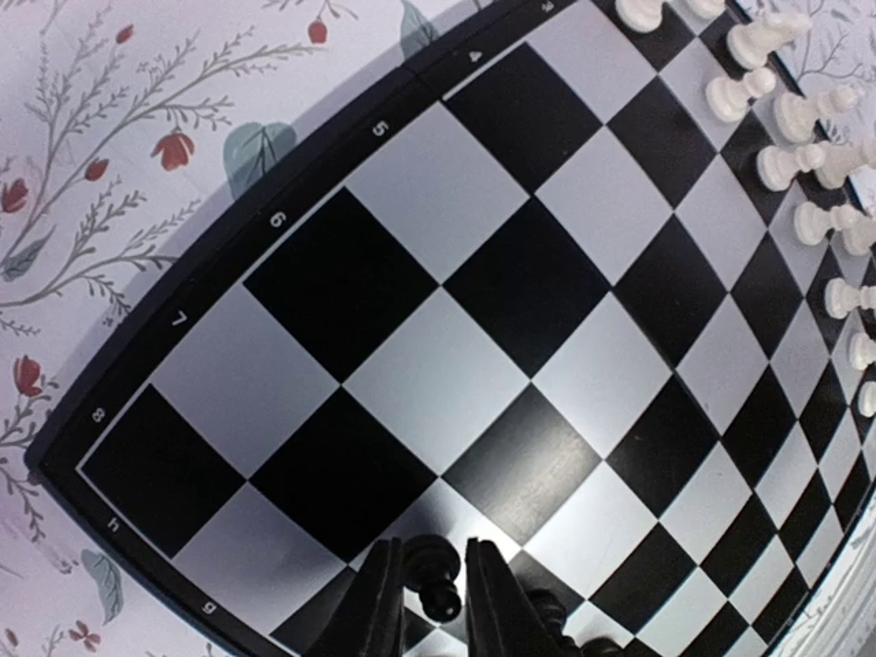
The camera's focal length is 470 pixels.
What distance separates the black pawn at (433, 564) from the camera? Give it in cm. Reply in plain English.

9.4 cm, roughly.

Going 9 cm along the direction the fingers point: short of the black-and-white chequered board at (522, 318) still?

no

For alignment with the black-and-white chequered board, how should the TCP move sideways and vertically in the tool frame? Give it in cm. Reply in plain English.

I'd say 2.0 cm right and 4.1 cm up.

